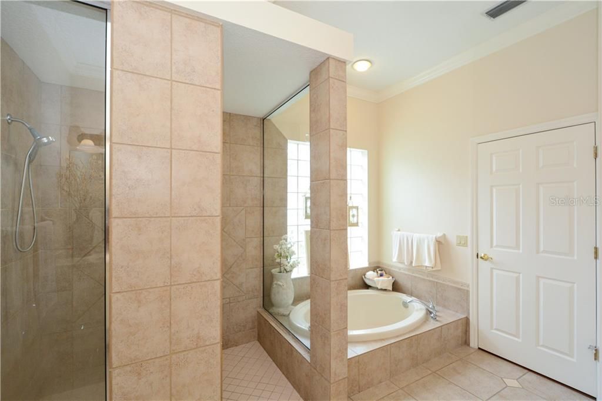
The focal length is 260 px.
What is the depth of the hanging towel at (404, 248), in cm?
300.0
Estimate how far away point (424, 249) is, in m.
2.785
